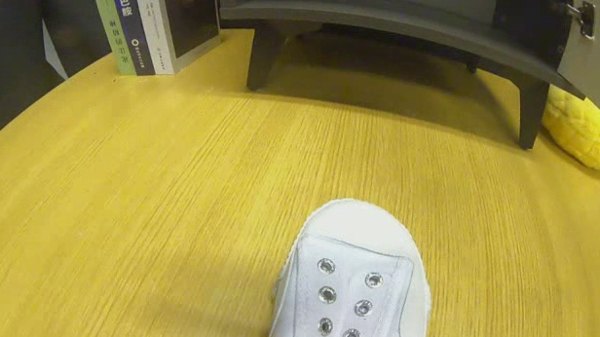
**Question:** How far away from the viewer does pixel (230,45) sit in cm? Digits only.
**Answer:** 50.6

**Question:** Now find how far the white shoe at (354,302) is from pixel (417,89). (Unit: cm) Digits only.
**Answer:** 34.0

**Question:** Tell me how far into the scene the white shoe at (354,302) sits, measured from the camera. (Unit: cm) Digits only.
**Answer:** 13.4

